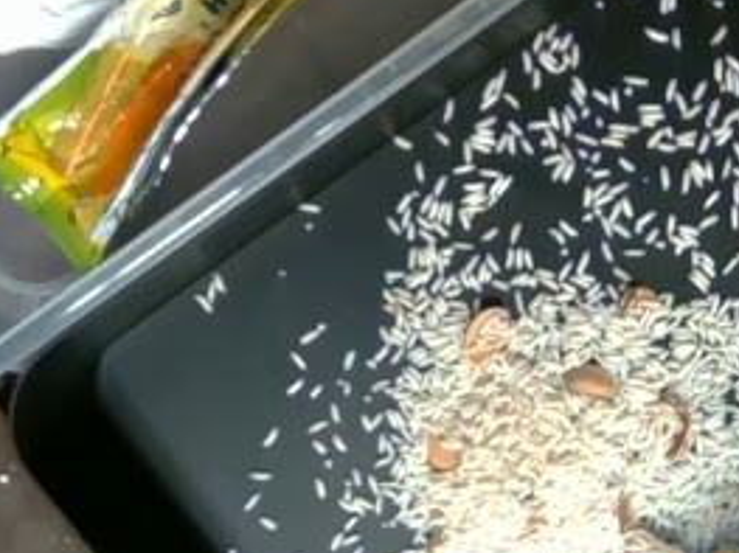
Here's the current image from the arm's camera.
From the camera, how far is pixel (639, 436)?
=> About 10.9 inches.
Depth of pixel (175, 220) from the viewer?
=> About 6.9 inches.
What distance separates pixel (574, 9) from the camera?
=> About 10.2 inches.
